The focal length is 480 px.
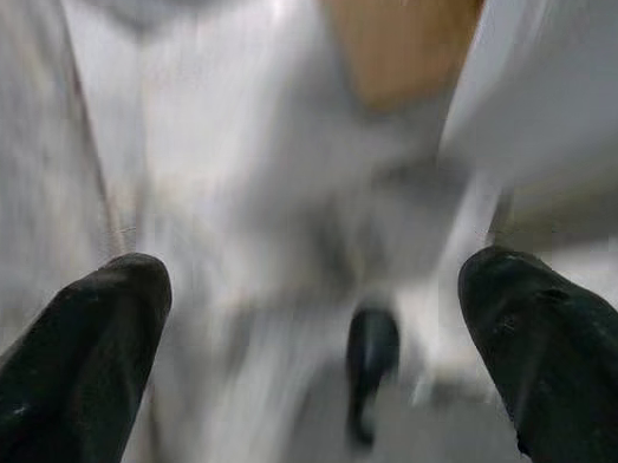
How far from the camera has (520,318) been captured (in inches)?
3.13

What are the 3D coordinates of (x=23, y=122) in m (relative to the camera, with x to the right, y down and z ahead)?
(-0.396, -0.151, 0.648)

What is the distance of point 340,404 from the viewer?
2.008 ft

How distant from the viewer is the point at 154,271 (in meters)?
0.094

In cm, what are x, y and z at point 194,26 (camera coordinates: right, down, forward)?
(-16.7, -29.9, 70.0)

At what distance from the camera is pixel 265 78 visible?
687 mm

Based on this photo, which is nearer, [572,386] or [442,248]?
[572,386]

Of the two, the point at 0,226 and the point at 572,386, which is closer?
the point at 572,386

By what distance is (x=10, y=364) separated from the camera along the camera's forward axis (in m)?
0.060

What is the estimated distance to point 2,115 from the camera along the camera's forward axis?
25.42 inches

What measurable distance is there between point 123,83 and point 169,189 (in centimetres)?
17.0

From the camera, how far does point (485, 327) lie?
90 mm

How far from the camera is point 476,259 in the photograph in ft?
0.336

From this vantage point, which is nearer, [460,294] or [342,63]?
[460,294]

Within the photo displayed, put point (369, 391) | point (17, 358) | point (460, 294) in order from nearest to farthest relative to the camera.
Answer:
point (17, 358) < point (460, 294) < point (369, 391)

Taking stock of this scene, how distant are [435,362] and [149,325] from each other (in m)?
0.581

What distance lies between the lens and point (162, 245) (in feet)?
2.142

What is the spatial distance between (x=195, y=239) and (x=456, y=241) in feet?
1.156

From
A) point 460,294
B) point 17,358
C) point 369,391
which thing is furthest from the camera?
point 369,391

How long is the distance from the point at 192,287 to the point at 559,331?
1.996 feet

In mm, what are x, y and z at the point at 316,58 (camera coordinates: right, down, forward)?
(10, -243, 682)

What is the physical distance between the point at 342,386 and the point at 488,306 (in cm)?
55.9

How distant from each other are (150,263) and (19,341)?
0.110 ft
